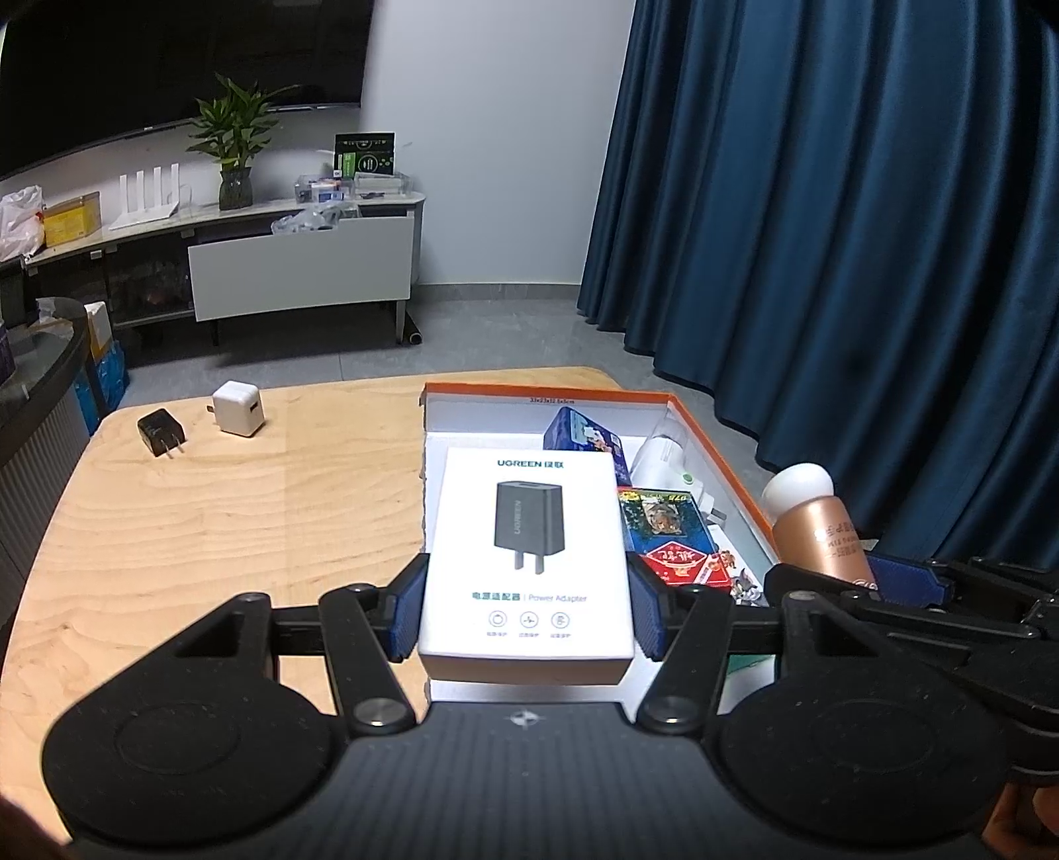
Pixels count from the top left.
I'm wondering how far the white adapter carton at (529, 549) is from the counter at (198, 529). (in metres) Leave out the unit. 0.296
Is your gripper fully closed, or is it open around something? Open around a box
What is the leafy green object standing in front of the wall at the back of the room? It is a potted plant in a vase.
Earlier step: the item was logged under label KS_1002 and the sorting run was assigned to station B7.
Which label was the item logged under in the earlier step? The item was logged under label KS_1002.
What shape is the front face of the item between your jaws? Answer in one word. Rectangular
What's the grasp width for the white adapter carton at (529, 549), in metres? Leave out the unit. 0.056
